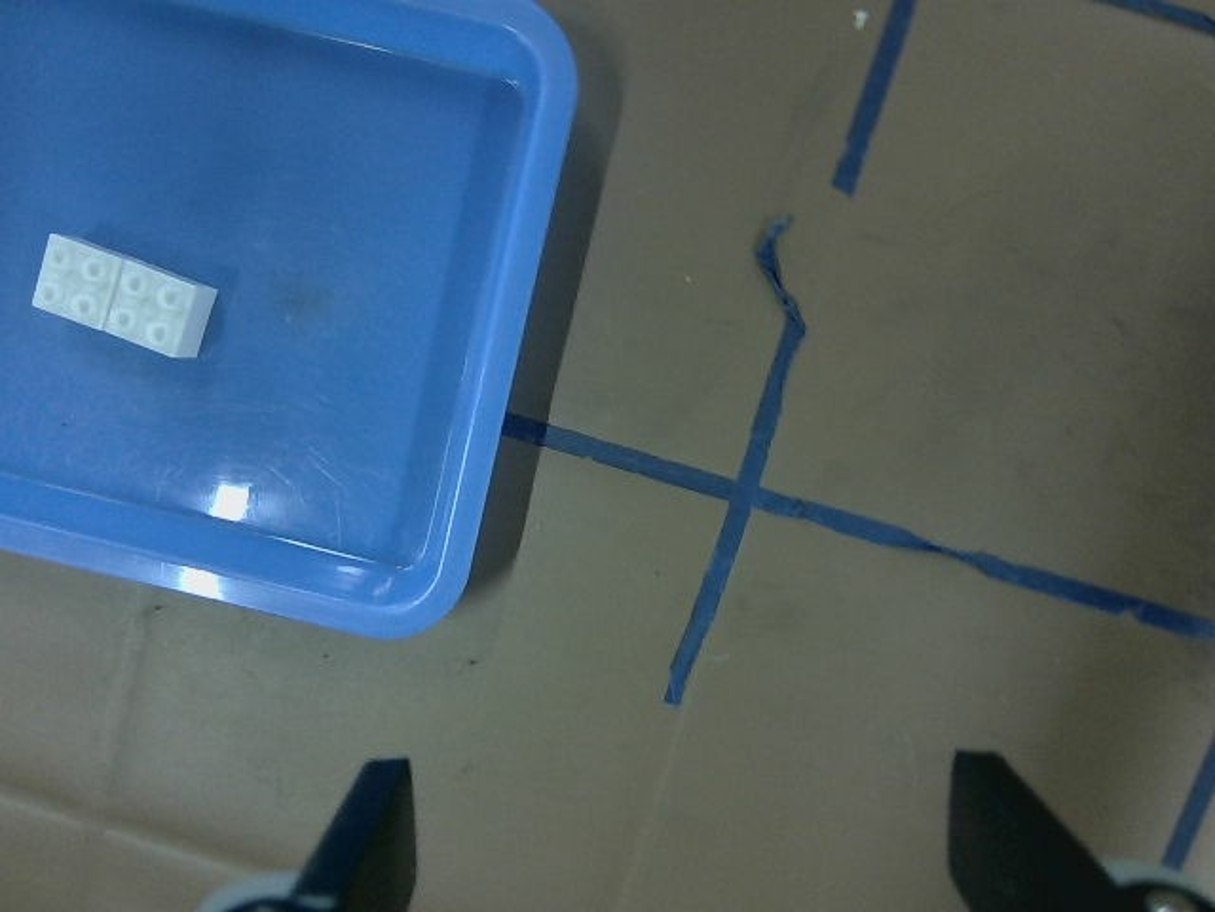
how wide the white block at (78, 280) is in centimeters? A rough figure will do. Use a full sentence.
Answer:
The real width of the white block at (78, 280) is roughly 3 centimetres.
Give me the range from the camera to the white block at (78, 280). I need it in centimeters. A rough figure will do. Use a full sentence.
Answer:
The white block at (78, 280) appears at a camera distance of 37 centimetres.
